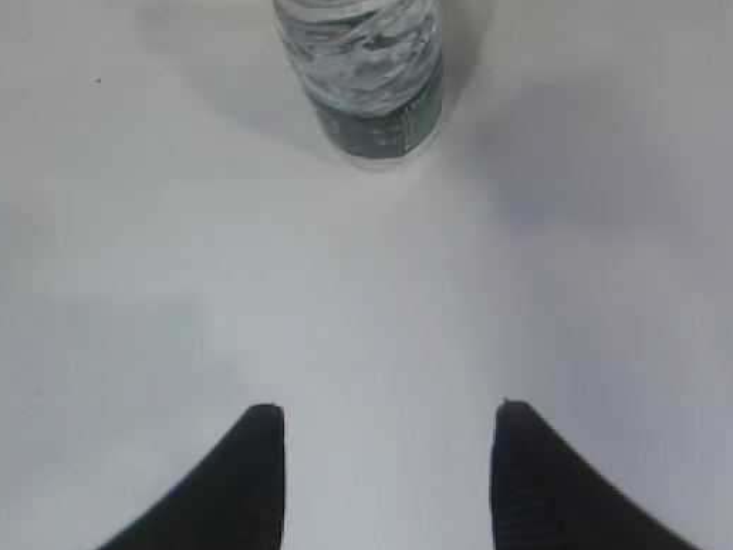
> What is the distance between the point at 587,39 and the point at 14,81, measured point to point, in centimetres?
29.9 cm
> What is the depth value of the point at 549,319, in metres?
0.323 m
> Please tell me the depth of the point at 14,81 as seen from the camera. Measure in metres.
0.378 m
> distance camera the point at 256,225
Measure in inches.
13.7 in
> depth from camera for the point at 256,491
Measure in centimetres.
9.6 cm
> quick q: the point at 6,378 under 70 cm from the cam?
Yep
